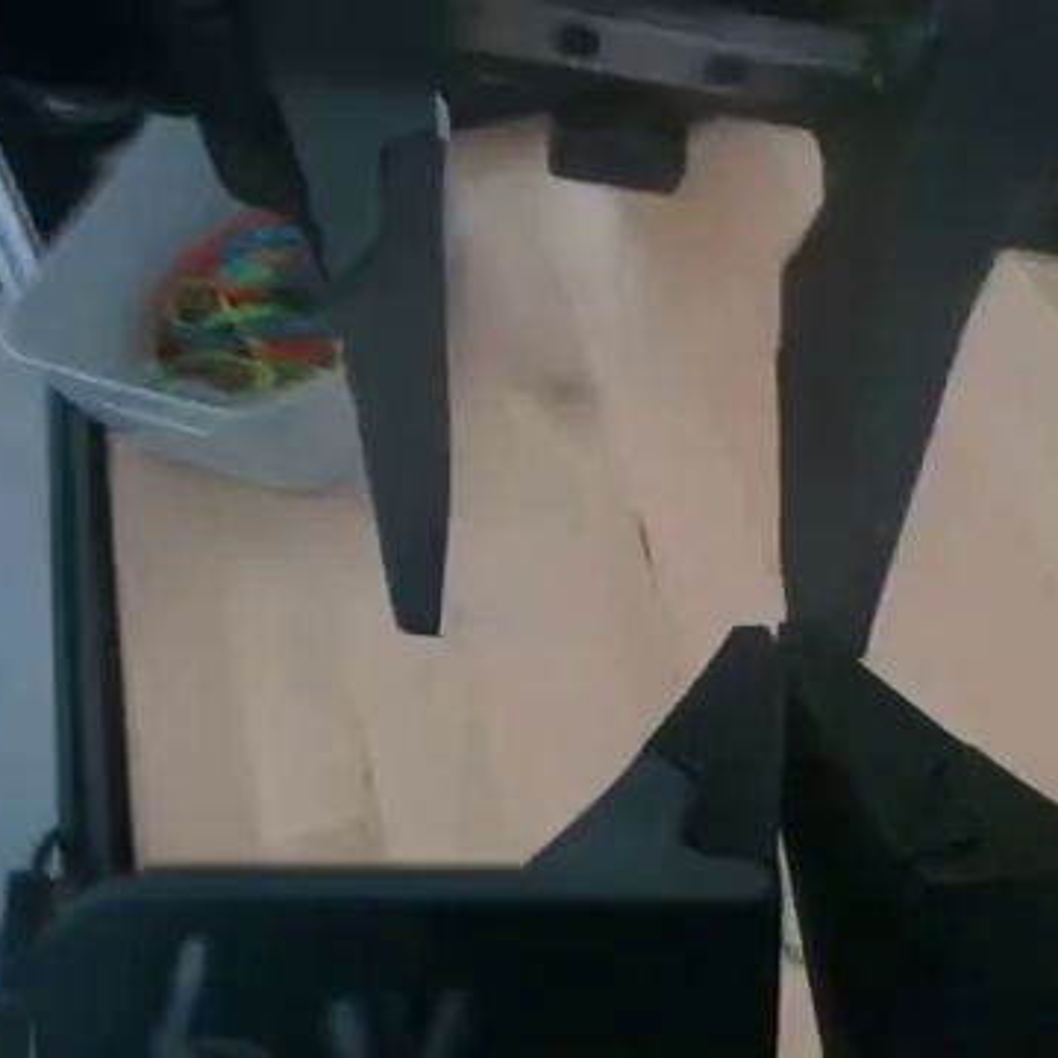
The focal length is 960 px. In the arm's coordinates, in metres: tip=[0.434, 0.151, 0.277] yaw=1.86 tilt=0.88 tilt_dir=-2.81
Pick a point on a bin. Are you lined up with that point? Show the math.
Bin: pixel (224, 327)
Going straight down, the gripper lands at: (723, 957)
Gap right in the picture ≈ -0.224 m
Gap up in the picture ≈ 0.261 m
Picture right, in the arm's axes = (cos(yaw), sin(yaw)) = (cos(1.86), sin(1.86)) = (-0.285, 0.958)
Picture up, in the arm's axes = (-sin(yaw), cos(yaw)) = (-0.958, -0.285)
Move = gap right · picture right + gap up · picture up = -0.224 · (-0.285, 0.958) + 0.261 · (-0.958, -0.285) = (-0.186, -0.289) m
New position = tip + move = (0.434, 0.151) + (-0.186, -0.289) = (0.248, -0.138) m
Length of the move = √((-0.186)² + (-0.289)²) = 0.344 m
Lined up (within 0.02 m)? 0.344 ≥ 0.02, so no
